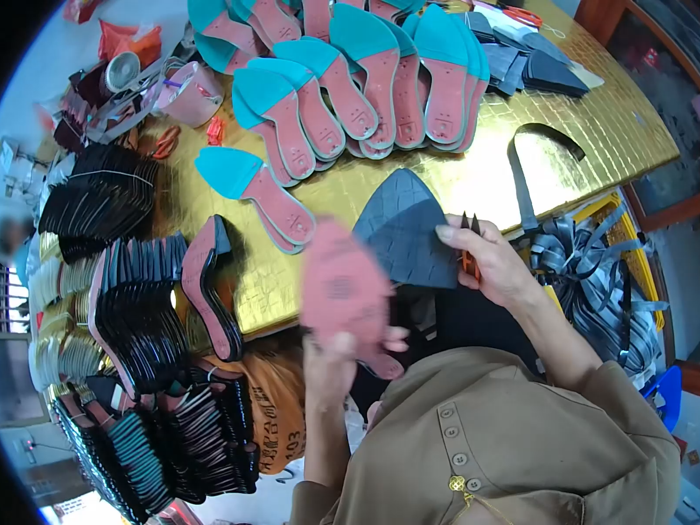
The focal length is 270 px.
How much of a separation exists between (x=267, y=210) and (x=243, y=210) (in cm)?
7.1

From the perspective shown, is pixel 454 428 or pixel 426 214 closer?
pixel 454 428

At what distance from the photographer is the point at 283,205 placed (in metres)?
0.40

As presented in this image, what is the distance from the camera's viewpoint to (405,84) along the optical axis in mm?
317

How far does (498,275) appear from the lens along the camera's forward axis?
0.23 m

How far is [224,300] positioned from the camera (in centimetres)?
44.4

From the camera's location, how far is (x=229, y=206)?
457 millimetres

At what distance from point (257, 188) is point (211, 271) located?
0.15 meters

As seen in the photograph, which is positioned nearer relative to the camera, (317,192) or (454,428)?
(454,428)

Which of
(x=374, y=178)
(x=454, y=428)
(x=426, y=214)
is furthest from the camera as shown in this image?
(x=374, y=178)

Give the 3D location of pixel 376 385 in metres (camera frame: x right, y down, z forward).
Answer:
(0.046, 0.226, 0.458)

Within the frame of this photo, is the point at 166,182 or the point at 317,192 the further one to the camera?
the point at 166,182

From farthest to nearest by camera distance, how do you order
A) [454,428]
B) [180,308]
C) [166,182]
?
[166,182], [180,308], [454,428]

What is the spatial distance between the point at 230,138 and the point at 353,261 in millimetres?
457

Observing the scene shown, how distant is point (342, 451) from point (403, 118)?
45.4 cm

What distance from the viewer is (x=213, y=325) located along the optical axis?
40.7 centimetres

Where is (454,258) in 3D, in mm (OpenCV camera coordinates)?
(115, -5, 282)

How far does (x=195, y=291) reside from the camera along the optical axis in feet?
1.28

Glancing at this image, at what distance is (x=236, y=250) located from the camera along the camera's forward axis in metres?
0.44

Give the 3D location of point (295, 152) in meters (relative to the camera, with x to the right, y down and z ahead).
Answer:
(-0.089, -0.173, 0.396)

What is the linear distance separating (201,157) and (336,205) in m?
0.26

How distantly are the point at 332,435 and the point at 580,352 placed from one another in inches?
12.74

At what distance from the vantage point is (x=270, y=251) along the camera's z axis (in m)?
0.42
